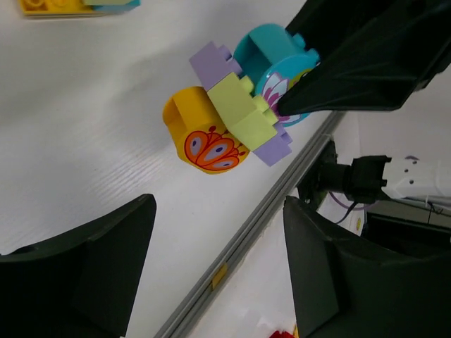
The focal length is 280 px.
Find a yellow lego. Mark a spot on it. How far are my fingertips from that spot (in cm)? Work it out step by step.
Where the fingertips would meet: pixel (214, 202), depth: about 14.9 cm
Yellow lego: pixel (206, 146), depth: about 16.9 cm
Forward = object depth - fingertip depth = 16.9 - 14.9 = 2.0 cm
Right of the fingertips: about -0.6 cm
Down from the fingertips: about -3.2 cm
Total distance = sqrt(forward^2 + right^2 + down^2) = sqrt(2.0^2 + (-0.6)^2 + (-3.2)^2) = 3.8 cm
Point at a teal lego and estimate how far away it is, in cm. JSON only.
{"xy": [273, 56], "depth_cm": 14.4}
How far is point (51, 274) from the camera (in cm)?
6.6
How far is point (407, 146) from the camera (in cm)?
74.4
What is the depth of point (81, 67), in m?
0.223
